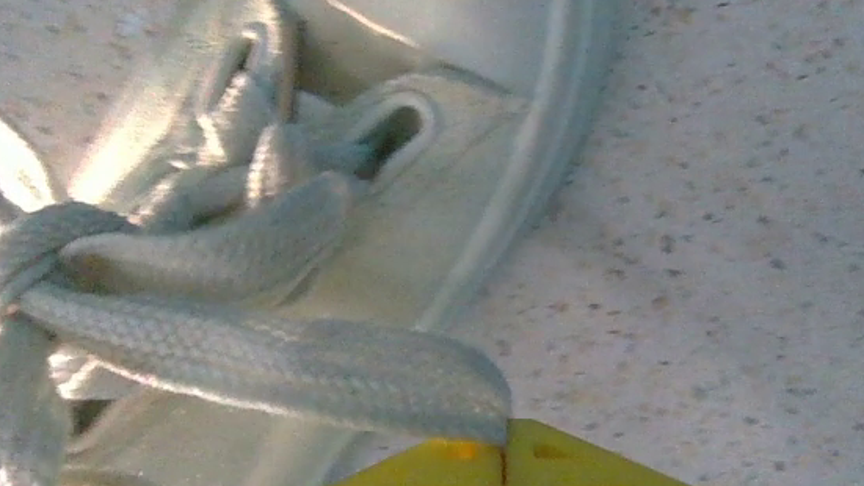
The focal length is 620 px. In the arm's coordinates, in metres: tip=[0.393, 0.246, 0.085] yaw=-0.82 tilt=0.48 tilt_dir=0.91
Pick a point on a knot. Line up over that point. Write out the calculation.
Knot: pixel (25, 250)
Where the gripper would land: (526, 355)
Error right in the picture ~ -0.063 m
Error up in the picture ~ 0.031 m
Picture right, in the arm's axes = (cos(yaw), sin(yaw)) = (cos(-0.82), sin(-0.82)) = (0.682, -0.731)
Picture up, in the arm's axes = (-sin(yaw), cos(yaw)) = (0.731, 0.682)
Move = error right * picture right + error up * picture up = -0.063 * (0.682, -0.731) + 0.031 * (0.731, 0.682) = (-0.020, 0.067) m
New position = tip + move = (0.393, 0.246) + (-0.020, 0.067) = (0.373, 0.313) m
Distance to move = sqrt((-0.020)**2 + 0.067**2) = 0.070 m
Lined up before the move (within 0.02 m)? 0.070 >= 0.02, so no
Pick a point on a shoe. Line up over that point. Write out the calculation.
Shoe: pixel (359, 107)
Where the gripper would land: (526, 355)
Error right in the picture ~ -0.029 m
Error up in the picture ~ 0.057 m
Picture right, in the arm's axes = (cos(yaw), sin(yaw)) = (cos(-0.82), sin(-0.82)) = (0.682, -0.731)
Picture up, in the arm's axes = (-sin(yaw), cos(yaw)) = (0.731, 0.682)
Move = error right * picture right + error up * picture up = -0.029 * (0.682, -0.731) + 0.057 * (0.731, 0.682) = (0.022, 0.060) m
New position = tip + move = (0.393, 0.246) + (0.022, 0.060) = (0.415, 0.306) m
Distance to move = sqrt(0.022**2 + 0.060**2) = 0.064 m
Lined up before the move (within 0.02 m)? 0.064 >= 0.02, so no
